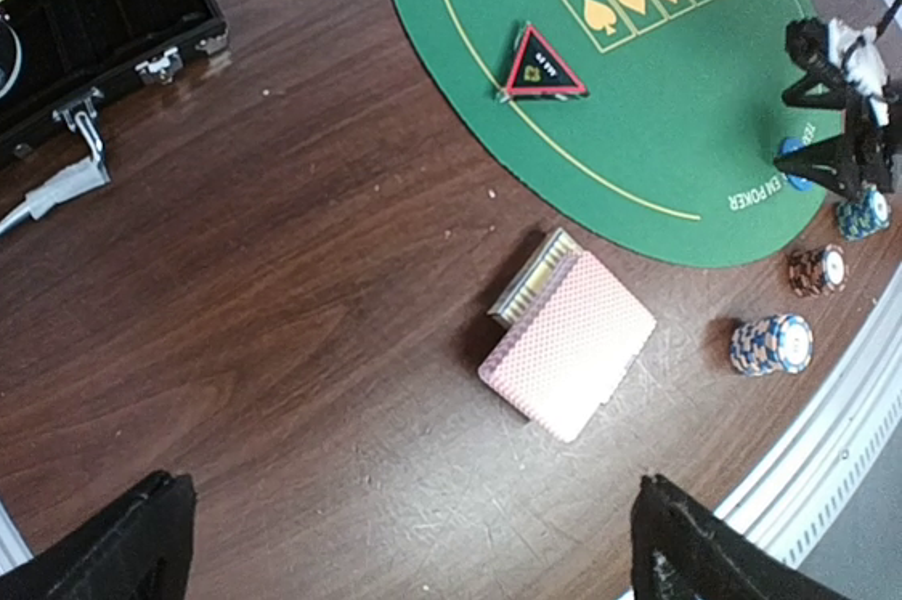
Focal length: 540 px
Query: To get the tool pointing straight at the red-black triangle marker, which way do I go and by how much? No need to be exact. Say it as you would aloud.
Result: right by three inches, up by two inches
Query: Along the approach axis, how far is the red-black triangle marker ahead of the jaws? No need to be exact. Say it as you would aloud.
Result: twelve inches
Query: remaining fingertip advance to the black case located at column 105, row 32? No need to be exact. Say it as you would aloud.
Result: ten inches
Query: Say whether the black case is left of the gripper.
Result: yes
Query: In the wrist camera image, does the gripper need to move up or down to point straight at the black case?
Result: up
